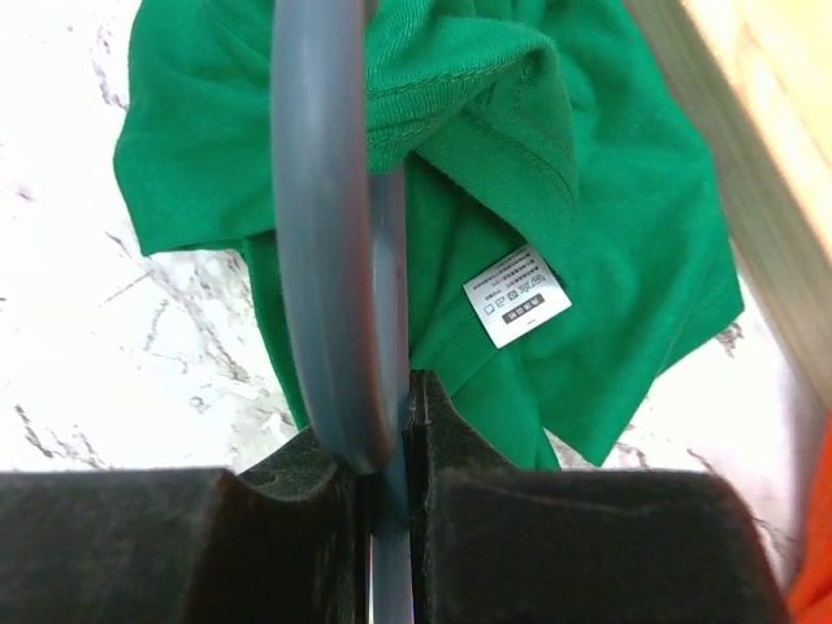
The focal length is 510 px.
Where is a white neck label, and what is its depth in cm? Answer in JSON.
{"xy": [516, 295], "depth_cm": 19.8}
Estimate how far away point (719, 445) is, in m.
0.226
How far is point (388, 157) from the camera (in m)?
0.116
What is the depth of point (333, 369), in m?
0.059
